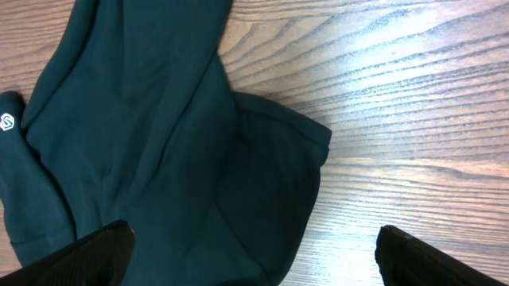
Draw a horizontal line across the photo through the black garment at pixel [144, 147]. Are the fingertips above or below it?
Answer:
Below.
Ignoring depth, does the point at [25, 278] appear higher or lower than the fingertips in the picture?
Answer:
Lower.
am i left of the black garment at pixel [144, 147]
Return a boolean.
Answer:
False
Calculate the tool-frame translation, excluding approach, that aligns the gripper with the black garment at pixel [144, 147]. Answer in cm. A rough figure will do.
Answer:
Left 10 cm, down 4 cm.
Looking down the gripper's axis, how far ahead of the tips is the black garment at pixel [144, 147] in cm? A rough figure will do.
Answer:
14 cm.
